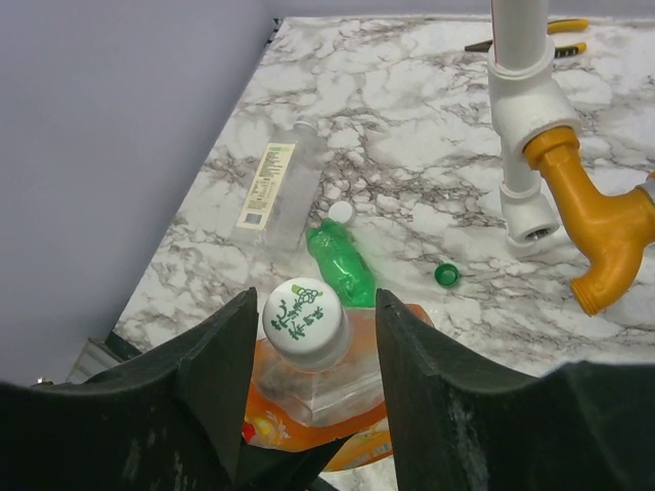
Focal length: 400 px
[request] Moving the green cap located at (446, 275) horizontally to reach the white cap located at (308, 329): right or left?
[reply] left
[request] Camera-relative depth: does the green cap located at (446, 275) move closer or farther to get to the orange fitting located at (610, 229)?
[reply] closer
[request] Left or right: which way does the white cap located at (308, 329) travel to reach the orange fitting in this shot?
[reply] right
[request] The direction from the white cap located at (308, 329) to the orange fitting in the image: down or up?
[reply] up
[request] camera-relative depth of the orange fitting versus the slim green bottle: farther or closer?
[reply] closer
